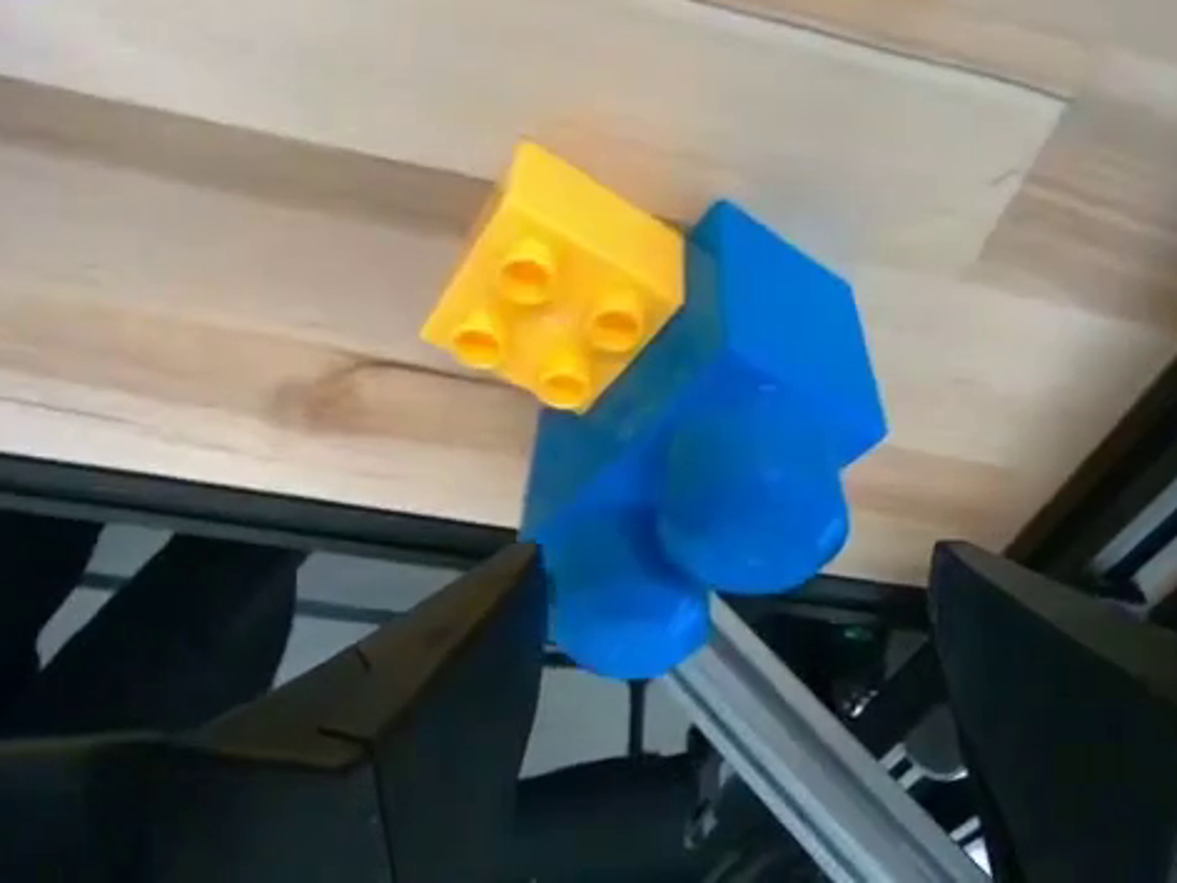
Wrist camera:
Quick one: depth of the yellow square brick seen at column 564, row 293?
0.125m

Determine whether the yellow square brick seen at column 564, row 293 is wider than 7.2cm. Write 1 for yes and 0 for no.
0

